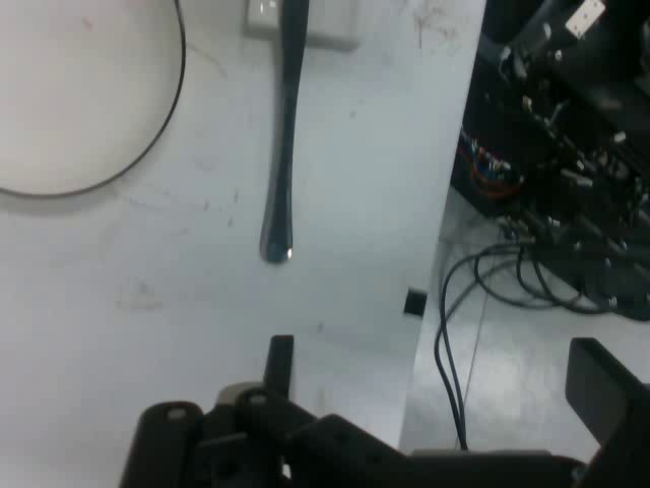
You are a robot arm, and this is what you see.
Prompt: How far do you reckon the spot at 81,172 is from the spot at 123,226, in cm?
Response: 4.3

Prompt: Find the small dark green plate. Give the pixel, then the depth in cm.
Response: not in frame

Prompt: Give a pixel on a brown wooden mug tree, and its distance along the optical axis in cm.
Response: not in the image

